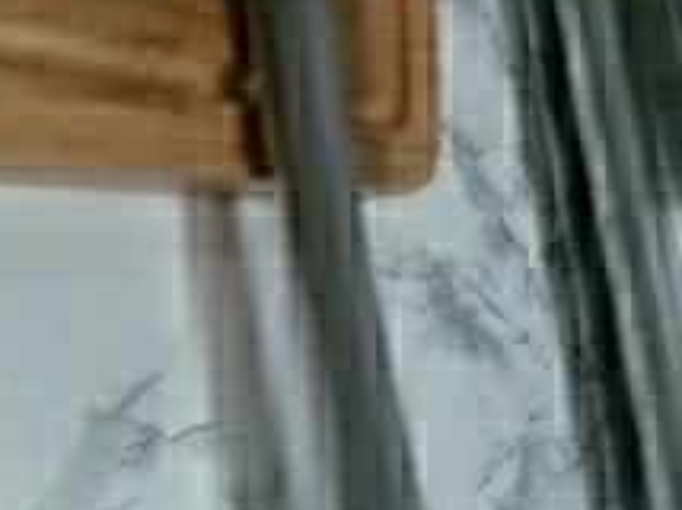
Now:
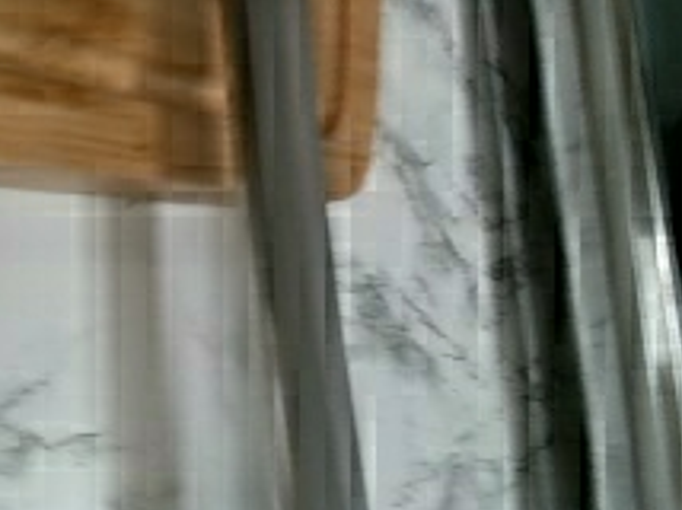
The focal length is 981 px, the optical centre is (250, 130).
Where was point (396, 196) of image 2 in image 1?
[456, 184]
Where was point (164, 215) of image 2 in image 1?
[249, 213]
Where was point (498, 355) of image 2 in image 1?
[557, 337]
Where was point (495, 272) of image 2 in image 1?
[548, 255]
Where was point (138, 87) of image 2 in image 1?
[221, 90]
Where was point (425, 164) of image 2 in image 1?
[479, 151]
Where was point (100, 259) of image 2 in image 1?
[194, 259]
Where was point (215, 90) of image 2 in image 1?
hidden
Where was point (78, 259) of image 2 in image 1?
[174, 260]
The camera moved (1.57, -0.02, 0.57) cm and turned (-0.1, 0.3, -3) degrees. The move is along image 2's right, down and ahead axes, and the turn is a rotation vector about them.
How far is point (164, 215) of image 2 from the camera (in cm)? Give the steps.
Match in image 1: (249, 213)
Lens distortion: small
With the camera's turn undone = (249, 213) rotated by (0.1, -0.3, 3) degrees = (240, 211)
Shift in x = 240 − 164 = 76 px
Pixels from centre = 240 − 250 = -10 px
Depth = (focal length × move right − pixels from centre × move ahead) ÷ shift = (981 × 1.57 − (-10) × 0.57) ÷ 76 = (1540.17 − (-5.7)) ÷ 76 = 1545.87 ÷ 76 = 20.3 cm
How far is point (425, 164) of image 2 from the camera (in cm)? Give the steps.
Match in image 1: (479, 151)
Lens distortion: small
With the camera's turn undone = (479, 151) rotated by (0.1, -0.3, 3) degrees = (472, 161)
Shift in x = 472 − 425 = 47 px
Pixels from centre = 472 − 250 = 222 px
Depth = (focal length × move right − pixels from centre × move ahead) ÷ shift = (981 × 1.57 − 222 × 0.57) ÷ 47 = (1540.17 − 126.54) ÷ 47 = 1413.63 ÷ 47 = 30.1 cm
